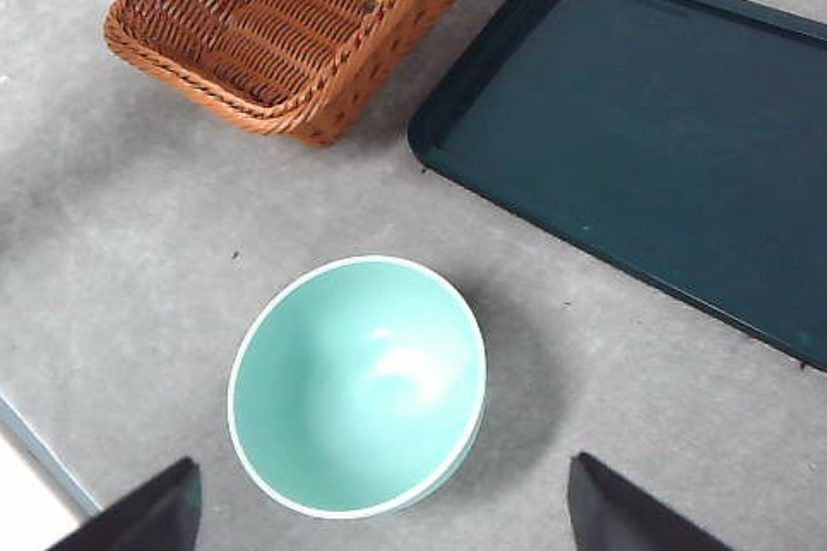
(1) Work out how far the gripper fingertips are from the bowl near 355,387. A rough figure will do.
Solution: 266 mm
